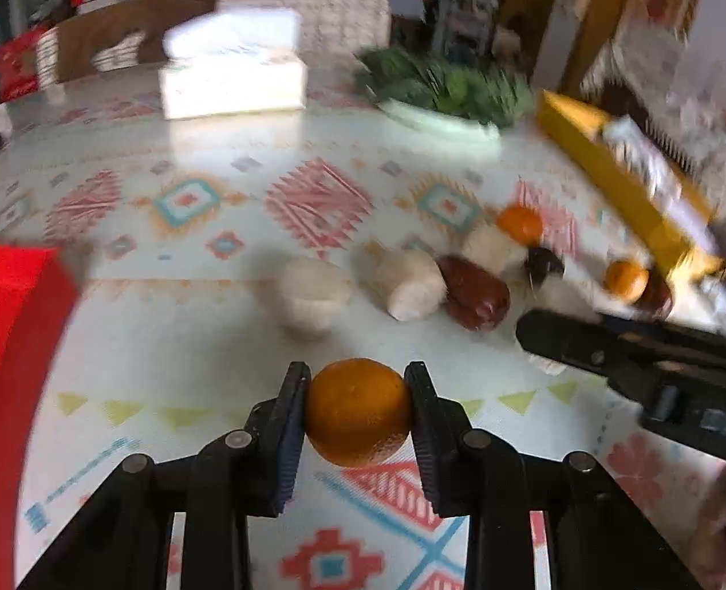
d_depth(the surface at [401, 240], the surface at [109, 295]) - 2.2 in
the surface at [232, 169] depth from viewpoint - 9.3 in
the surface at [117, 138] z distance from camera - 10.1 in
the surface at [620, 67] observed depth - 40.3 in
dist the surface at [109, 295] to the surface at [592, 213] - 15.1 in
